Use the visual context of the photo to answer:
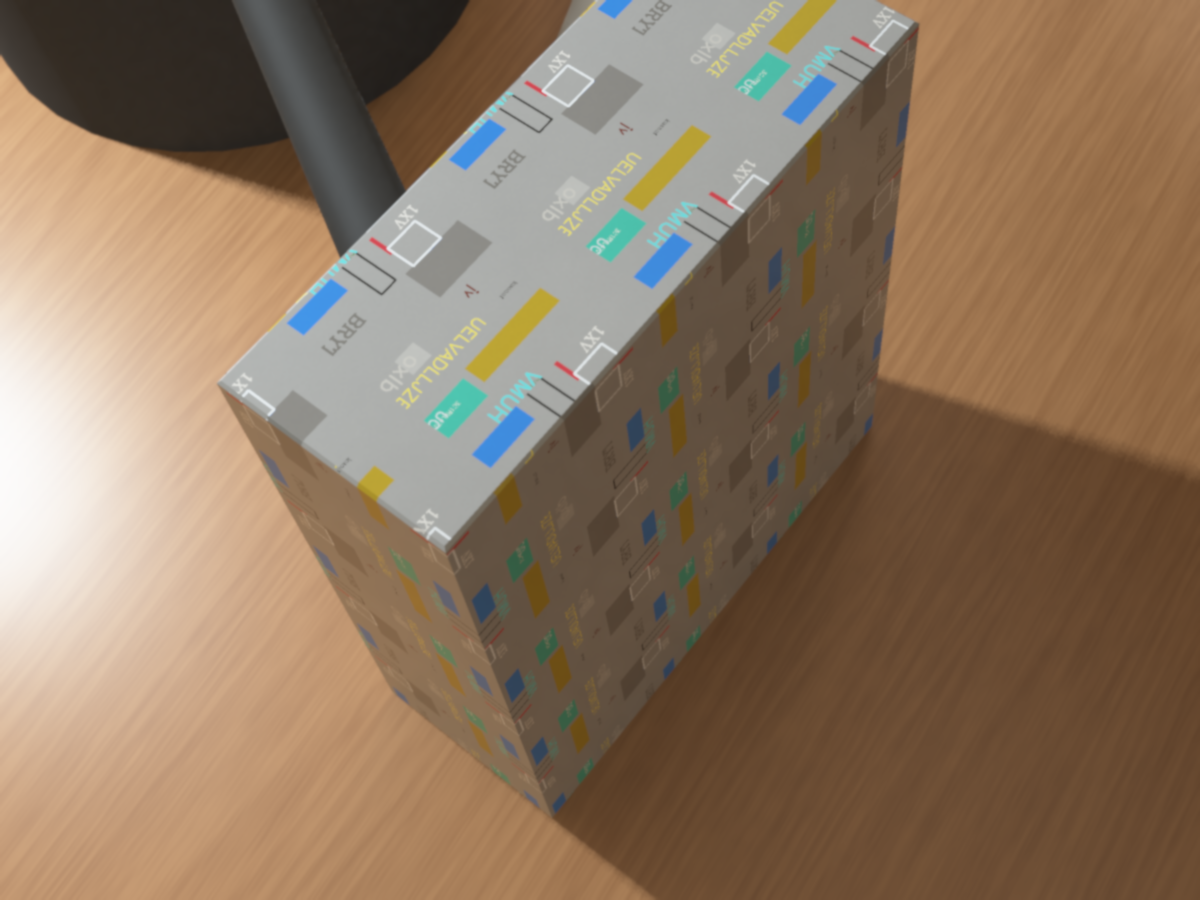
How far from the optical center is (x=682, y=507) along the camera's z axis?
0.43 m

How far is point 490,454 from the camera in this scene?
336mm

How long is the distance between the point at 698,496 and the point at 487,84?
0.24m

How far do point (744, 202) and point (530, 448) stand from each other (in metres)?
0.07

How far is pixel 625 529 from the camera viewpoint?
40.5 centimetres

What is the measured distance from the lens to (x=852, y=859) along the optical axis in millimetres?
482

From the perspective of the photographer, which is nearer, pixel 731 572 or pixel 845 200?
pixel 845 200

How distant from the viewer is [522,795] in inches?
19.60

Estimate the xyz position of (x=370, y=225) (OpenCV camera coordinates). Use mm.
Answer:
(-55, -54, 418)

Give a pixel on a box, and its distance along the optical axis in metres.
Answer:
(595,363), 0.343 metres

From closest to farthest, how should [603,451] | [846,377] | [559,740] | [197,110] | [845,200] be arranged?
[603,451]
[845,200]
[559,740]
[846,377]
[197,110]

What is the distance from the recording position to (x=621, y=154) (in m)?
0.37

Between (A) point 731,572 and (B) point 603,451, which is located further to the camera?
(A) point 731,572

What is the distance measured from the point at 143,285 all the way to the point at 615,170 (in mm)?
277

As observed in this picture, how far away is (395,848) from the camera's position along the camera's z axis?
49.4 cm

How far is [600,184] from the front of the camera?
0.36m

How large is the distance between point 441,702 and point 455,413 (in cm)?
14.9

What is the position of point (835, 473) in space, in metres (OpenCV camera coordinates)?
(0.073, 0.007, 0.536)
